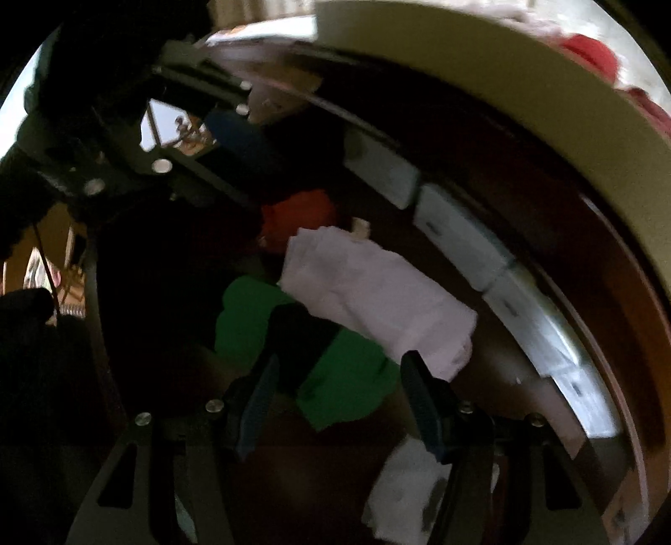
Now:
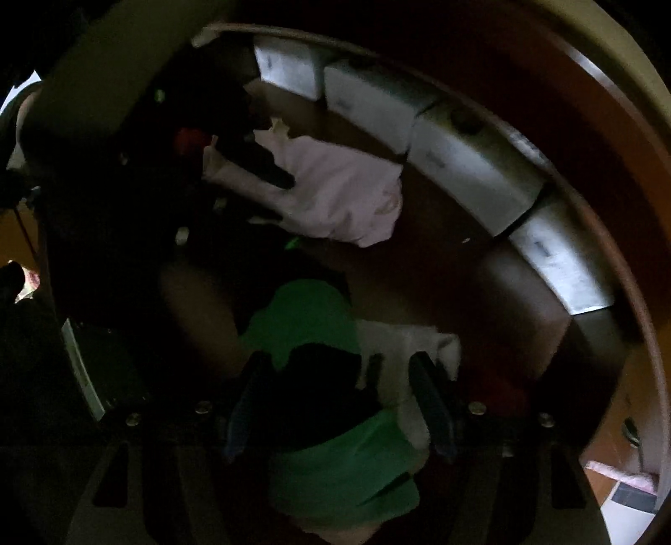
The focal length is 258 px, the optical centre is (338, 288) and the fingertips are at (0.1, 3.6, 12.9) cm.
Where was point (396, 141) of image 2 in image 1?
[477, 278]
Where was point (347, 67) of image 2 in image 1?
[448, 196]
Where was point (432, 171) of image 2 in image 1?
[504, 315]
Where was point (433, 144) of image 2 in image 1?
[512, 295]
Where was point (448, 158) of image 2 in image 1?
[521, 311]
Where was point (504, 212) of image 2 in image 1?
[555, 362]
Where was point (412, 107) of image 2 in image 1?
[501, 258]
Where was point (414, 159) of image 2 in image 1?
[490, 300]
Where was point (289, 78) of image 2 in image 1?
[376, 176]
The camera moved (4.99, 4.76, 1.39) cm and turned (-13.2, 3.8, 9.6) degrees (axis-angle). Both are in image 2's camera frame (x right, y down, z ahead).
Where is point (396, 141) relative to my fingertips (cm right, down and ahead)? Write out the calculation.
Same point in image 1: (477, 278)
Lens distortion: too large to triangulate
Depth by eye ≈ 17.8 cm
Right of the camera ≈ 4.6 cm
Down from the camera ≈ -11.8 cm
From the fingertips = (right, down, depth) - fingertips = (4.6, -11.8, 17.8) - (0.1, 3.6, 12.9) = (4.5, -15.4, 4.9) cm
Between the fingers? no
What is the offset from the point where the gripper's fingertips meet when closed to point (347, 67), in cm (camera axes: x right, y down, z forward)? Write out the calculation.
Same point in image 1: (448, 196)
Lens distortion: too large to triangulate
Depth by eye ≈ 14.7 cm
Right of the camera ≈ 0.7 cm
Down from the camera ≈ -17.4 cm
From the fingertips = (right, down, depth) - fingertips = (0.7, -17.4, 14.7) - (0.1, 3.6, 12.9) = (0.6, -21.0, 1.8) cm
Between the fingers? no
